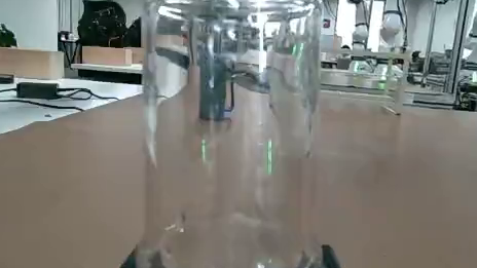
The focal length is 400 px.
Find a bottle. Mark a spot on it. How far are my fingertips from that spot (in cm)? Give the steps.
Where the fingertips would meet: at (235, 260), depth ≈ 15.6 cm
Bottle: at (228, 258), depth ≈ 10.1 cm
Ahead = object depth − fingertip depth = 10.1 − 15.6 = -5.5 cm
Right of the fingertips ≈ 0.1 cm
Down from the fingertips ≈ -1.8 cm
Straight-line distance = √(ahead² + right² + down²) = √((-5.5)² + 0.1² + (-1.8)²) = 5.8 cm
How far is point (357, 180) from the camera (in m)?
0.47
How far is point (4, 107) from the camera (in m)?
0.80
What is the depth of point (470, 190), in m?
0.46
